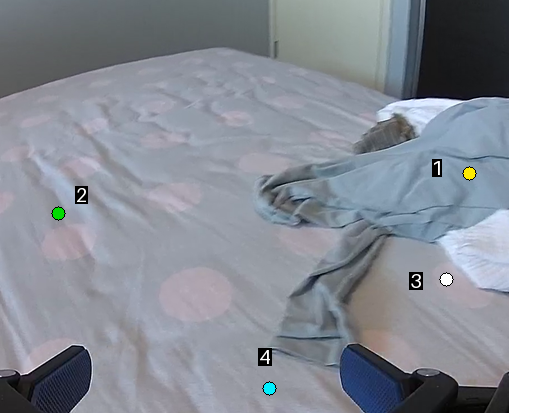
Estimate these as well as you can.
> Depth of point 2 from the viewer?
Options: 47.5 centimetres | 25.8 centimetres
47.5 centimetres
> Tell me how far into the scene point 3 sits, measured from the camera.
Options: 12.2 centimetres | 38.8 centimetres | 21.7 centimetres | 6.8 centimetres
38.8 centimetres
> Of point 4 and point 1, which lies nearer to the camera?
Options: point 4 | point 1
point 4
